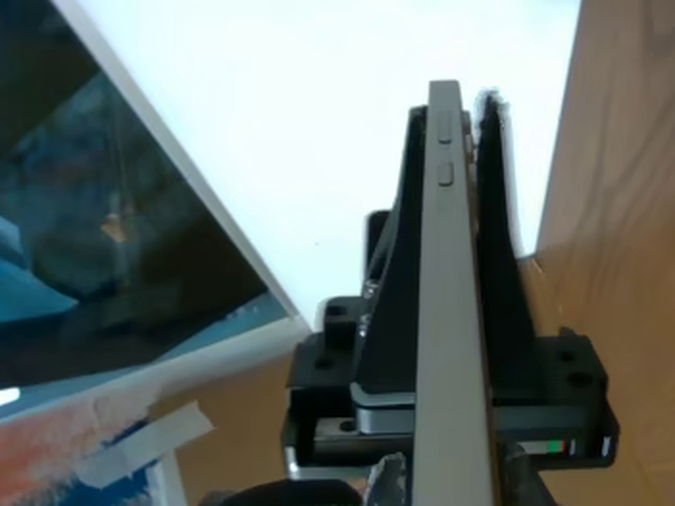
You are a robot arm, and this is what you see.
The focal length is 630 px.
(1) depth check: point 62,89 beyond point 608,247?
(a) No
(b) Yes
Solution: a
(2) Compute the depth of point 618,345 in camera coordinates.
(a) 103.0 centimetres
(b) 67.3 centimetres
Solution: b
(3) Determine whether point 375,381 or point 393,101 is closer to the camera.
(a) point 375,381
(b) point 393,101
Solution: a
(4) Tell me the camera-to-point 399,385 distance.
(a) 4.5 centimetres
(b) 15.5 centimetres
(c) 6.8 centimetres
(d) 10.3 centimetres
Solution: b
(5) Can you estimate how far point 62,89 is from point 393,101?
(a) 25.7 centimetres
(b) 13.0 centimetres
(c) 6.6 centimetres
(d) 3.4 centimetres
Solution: a
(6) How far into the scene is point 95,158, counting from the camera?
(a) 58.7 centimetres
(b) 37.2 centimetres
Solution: a
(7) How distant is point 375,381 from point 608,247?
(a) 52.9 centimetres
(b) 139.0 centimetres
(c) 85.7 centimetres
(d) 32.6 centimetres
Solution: a
